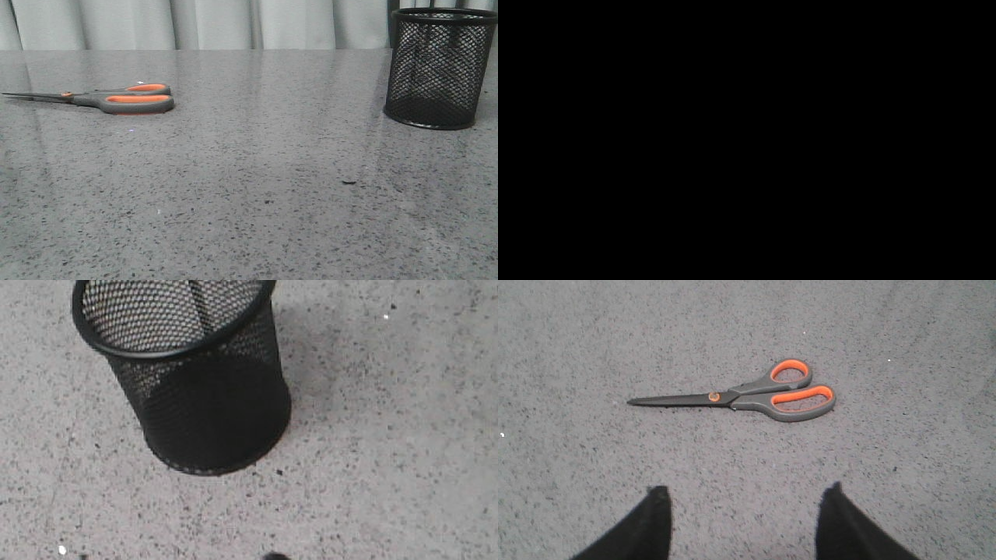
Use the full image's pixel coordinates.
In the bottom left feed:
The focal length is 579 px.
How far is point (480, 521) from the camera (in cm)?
24.9
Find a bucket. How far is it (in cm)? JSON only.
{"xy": [193, 350], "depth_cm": 21.8}
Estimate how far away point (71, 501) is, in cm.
31.1
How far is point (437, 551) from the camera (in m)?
0.247
